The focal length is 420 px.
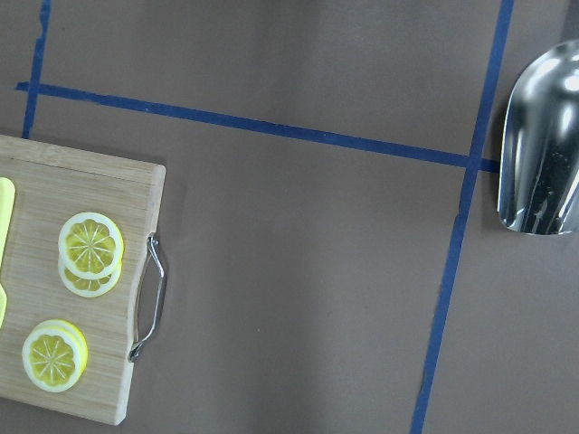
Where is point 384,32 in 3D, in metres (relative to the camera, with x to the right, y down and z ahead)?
(0.079, -0.155, 0.353)

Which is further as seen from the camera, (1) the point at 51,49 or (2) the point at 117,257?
(1) the point at 51,49

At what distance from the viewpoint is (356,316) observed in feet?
1.198

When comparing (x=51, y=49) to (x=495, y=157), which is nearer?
(x=495, y=157)

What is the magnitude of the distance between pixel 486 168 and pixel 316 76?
0.534ft

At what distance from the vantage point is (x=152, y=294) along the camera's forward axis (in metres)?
0.382

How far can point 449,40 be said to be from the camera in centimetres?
34.7

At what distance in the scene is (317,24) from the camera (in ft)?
1.176

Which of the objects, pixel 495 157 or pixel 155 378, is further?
pixel 155 378

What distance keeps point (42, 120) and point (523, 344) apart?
0.472 m

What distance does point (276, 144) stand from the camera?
0.366 metres

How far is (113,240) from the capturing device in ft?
1.189

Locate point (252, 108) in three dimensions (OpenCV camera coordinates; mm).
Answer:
(-33, -95, 367)

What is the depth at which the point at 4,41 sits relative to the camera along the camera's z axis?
39.1 centimetres

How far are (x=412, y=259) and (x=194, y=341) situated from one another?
0.208 meters

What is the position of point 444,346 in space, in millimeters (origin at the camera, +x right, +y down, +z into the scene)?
(132, 112, 358)

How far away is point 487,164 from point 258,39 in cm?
22.2

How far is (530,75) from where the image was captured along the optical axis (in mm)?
314

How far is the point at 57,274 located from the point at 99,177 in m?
0.096

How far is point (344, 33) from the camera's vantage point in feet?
1.169

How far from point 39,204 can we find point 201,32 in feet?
0.695
